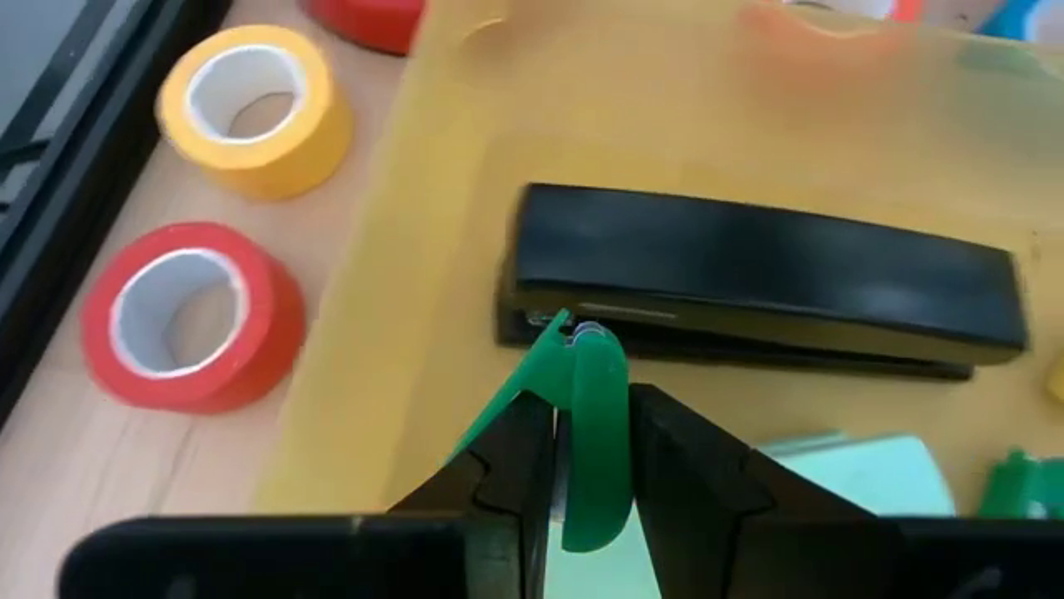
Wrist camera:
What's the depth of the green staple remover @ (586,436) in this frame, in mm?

94

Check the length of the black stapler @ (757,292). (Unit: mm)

132

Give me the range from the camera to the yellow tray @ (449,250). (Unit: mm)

179

